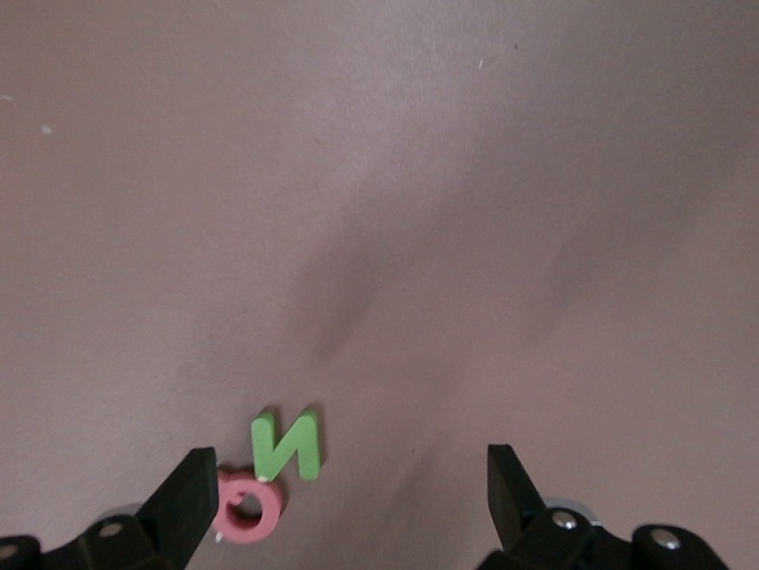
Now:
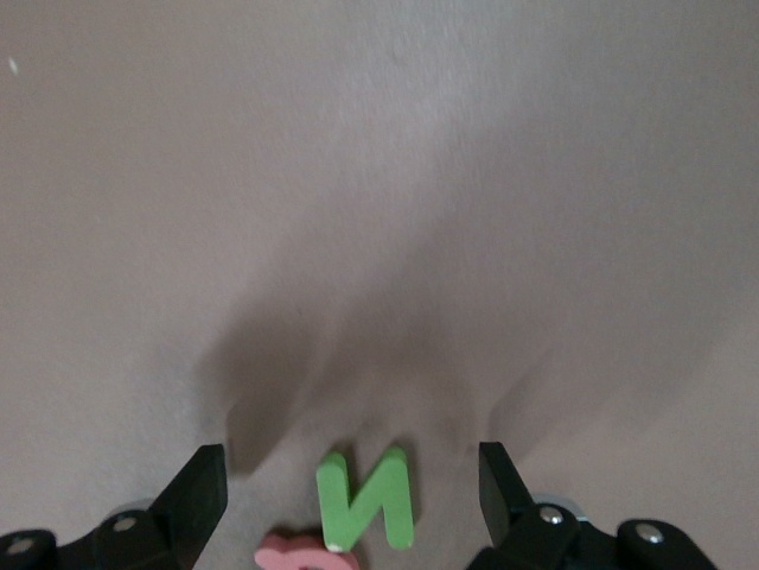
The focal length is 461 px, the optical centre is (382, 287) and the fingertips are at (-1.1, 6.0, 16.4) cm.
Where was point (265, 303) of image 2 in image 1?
[220, 305]
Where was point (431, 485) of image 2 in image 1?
[333, 436]
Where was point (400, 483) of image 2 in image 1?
[310, 434]
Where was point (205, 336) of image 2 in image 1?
[175, 326]
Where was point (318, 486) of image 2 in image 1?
[252, 435]
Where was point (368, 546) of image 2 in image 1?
[286, 478]
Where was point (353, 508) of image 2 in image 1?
[276, 451]
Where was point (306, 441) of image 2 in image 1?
[246, 404]
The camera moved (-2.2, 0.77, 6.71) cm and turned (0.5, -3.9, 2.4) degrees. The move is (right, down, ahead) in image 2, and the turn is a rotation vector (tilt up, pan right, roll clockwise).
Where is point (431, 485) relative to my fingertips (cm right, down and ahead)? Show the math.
Same point in image 1: (333, 436)
Lens distortion: small
With the camera's turn undone = (333, 436) rotated by (-0.5, 3.9, -2.4) degrees = (371, 441)
Shift in x = 371 − 431 = -60 px
Pixels from centre = 371 − 382 = -11 px
Depth = (focal length × move right − pixels from centre × move ahead) ÷ shift = (461 × (-2.2) − (-11) × 6.71) ÷ (-60) = (-1014.2 − (-73.81)) ÷ (-60) = -940.39 ÷ (-60) = 15.7 cm
Right of the camera = (x − centre x) × depth ÷ focal length = (431 − 382) × 15.7 ÷ 461 = 1.7 cm
Down from the camera = (y − centre y) × depth ÷ focal length = (485 − 287) × 15.7 ÷ 461 = 6.7 cm
From the fingertips = (right, down, depth) − fingertips = (1.7, 6.7, 15.7) − (-1.1, 6.0, 16.4) = (2.8, 0.7, -0.7) cm
Between the fingers? maybe
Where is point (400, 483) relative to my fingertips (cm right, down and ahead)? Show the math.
Same point in image 1: (310, 434)
Lens distortion: small
With the camera's turn undone = (310, 434) rotated by (-0.5, 3.9, -2.4) degrees = (348, 439)
Shift in x = 348 − 400 = -52 px
Pixels from centre = 348 − 382 = -34 px
Depth = (focal length × move right − pixels from centre × move ahead) ÷ shift = (461 × (-2.2) − (-34) × 6.71) ÷ (-52) = (-1014.2 − (-228.14)) ÷ (-52) = -786.06 ÷ (-52) = 15.1 cm
Right of the camera = (x − centre x) × depth ÷ focal length = (400 − 382) × 15.1 ÷ 461 = 0.6 cm
Down from the camera = (y − centre y) × depth ÷ focal length = (483 − 287) × 15.1 ÷ 461 = 6.4 cm
From the fingertips = (right, down, depth) − fingertips = (0.6, 6.4, 15.1) − (-1.1, 6.0, 16.4) = (1.7, 0.4, -1.3) cm
Between the fingers? yes
